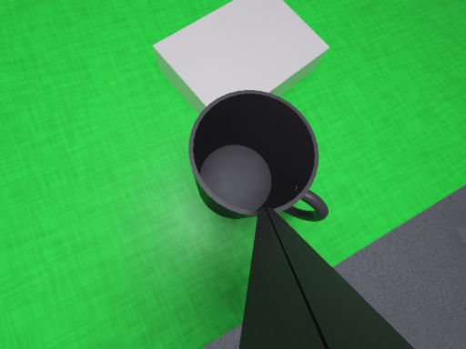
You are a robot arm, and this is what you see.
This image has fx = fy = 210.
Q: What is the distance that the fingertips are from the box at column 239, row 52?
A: 0.196 m.
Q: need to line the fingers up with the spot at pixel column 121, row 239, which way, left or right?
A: Left.
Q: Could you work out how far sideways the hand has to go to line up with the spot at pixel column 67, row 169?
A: Left 0.200 m.
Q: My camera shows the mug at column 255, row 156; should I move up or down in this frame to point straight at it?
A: Up.
